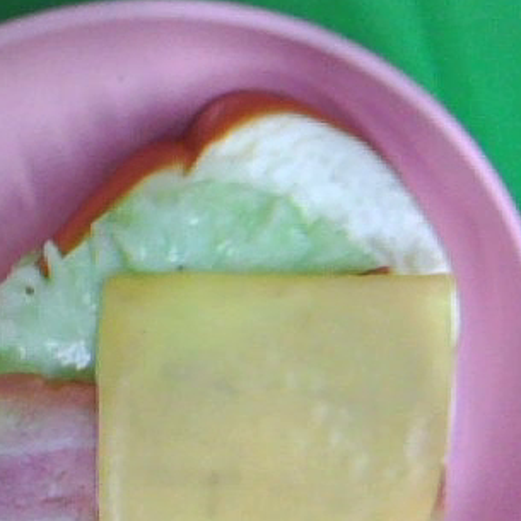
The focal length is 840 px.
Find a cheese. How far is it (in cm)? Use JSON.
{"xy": [277, 405], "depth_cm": 19.4}
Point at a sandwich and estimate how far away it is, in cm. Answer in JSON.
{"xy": [270, 200], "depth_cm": 19.0}
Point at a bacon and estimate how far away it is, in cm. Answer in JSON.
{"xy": [7, 441], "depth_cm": 17.6}
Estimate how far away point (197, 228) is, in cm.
18.3
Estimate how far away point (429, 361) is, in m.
0.21
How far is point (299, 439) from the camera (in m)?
0.20
